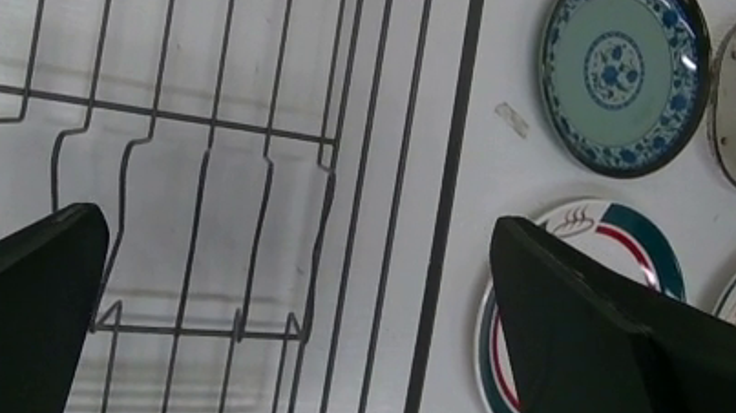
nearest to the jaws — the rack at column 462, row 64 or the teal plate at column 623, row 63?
The rack
